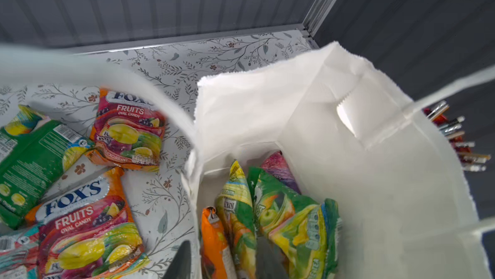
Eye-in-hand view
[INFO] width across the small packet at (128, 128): 11.6 centimeters.
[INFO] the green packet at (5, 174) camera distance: 29.8 centimeters.
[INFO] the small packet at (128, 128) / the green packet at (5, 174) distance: 17.1 centimeters.
